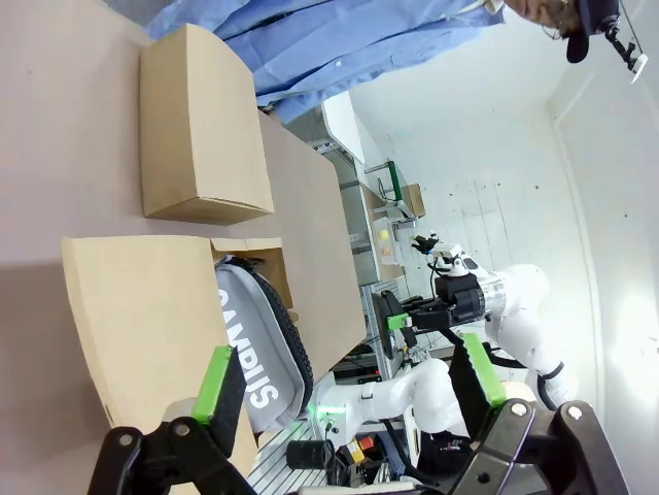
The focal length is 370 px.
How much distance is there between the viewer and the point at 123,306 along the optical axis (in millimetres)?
237

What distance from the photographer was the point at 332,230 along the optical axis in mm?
1081

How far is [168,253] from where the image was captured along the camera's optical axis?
1.005 ft

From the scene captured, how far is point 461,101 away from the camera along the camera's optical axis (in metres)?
3.755

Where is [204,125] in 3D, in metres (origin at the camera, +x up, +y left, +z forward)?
(0.148, 0.145, 0.400)

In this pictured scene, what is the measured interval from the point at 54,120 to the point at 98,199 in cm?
10.1

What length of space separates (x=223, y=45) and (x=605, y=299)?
15.090 feet

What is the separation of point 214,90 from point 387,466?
1259mm

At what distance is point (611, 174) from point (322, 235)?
3.680 metres

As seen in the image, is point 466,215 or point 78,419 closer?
point 78,419

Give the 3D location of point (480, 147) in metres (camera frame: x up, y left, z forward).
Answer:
(1.279, -1.843, 4.186)

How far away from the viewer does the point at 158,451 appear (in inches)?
3.25

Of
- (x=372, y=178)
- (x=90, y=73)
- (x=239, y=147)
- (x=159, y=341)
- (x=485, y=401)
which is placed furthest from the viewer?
(x=372, y=178)

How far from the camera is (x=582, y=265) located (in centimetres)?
385.9

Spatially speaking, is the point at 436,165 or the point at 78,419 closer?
the point at 78,419

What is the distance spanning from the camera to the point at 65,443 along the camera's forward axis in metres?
0.243

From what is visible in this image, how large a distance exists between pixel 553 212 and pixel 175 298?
4.678 metres

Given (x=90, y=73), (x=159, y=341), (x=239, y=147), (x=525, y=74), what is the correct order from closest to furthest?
(x=159, y=341) < (x=90, y=73) < (x=239, y=147) < (x=525, y=74)

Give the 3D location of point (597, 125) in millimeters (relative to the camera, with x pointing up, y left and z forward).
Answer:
(1348, -2839, 3063)

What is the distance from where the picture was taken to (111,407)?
0.642 ft

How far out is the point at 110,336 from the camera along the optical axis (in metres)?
0.218

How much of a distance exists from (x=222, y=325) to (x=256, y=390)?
80mm

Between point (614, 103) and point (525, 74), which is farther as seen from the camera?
point (525, 74)
